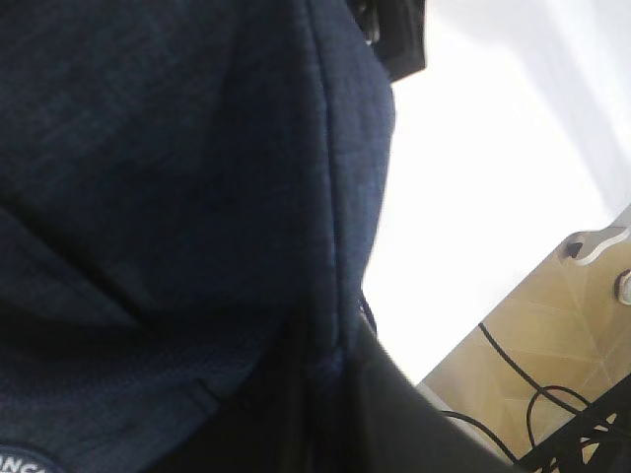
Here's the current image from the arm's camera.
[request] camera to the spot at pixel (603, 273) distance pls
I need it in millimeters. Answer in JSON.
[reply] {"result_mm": 1753}
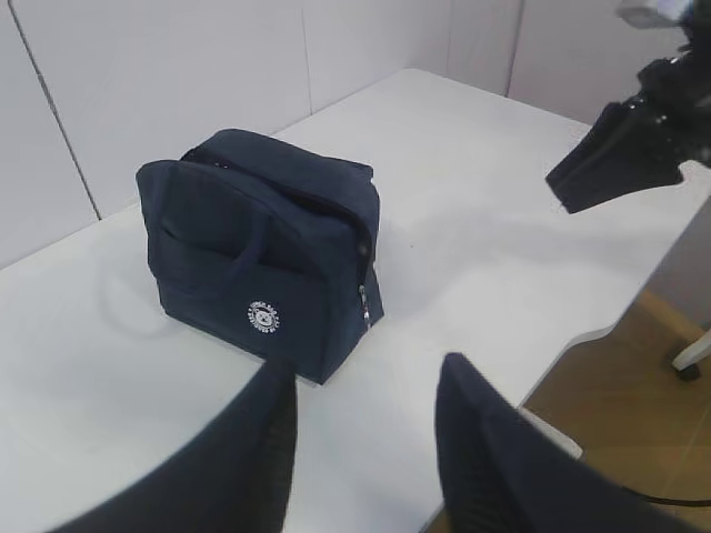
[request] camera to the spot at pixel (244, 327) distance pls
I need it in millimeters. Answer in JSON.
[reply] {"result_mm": 519}
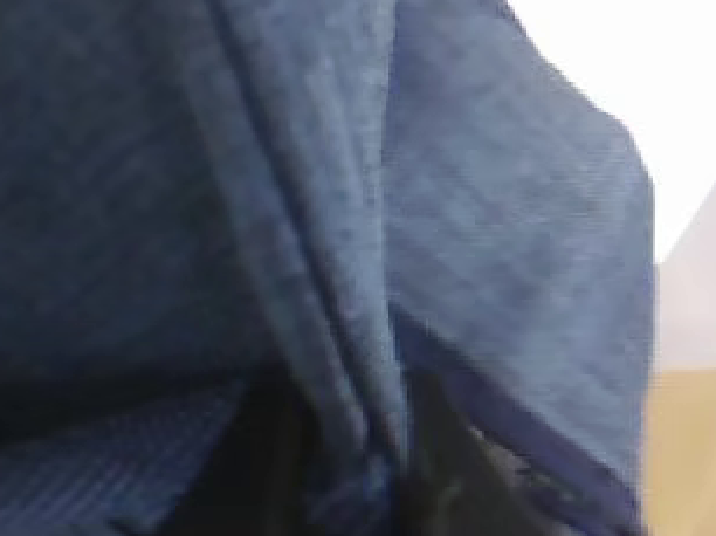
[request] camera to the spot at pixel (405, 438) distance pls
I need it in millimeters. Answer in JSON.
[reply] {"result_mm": 102}
